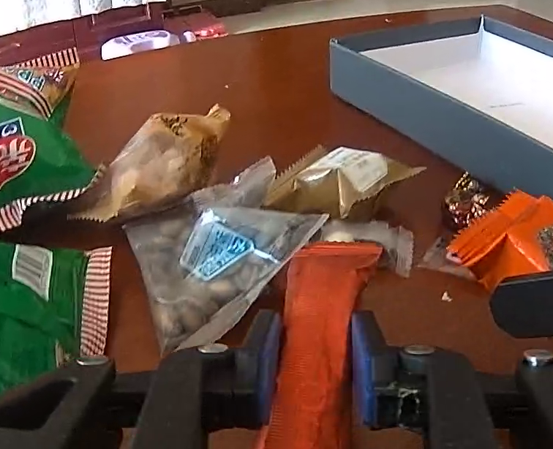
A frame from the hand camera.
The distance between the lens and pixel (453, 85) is 386 mm.
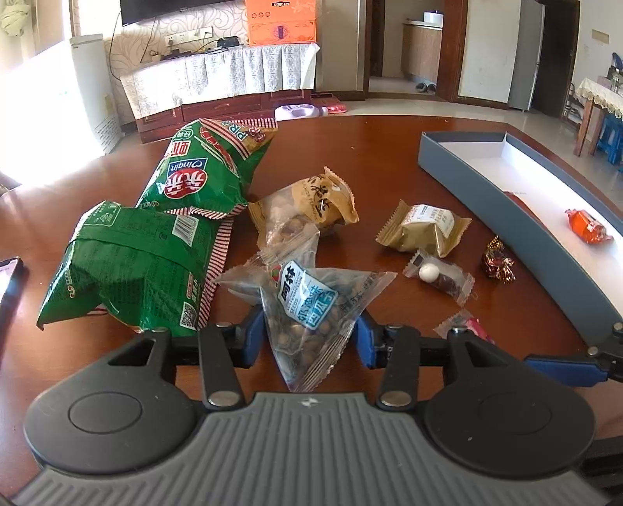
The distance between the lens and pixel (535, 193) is 272 mm.
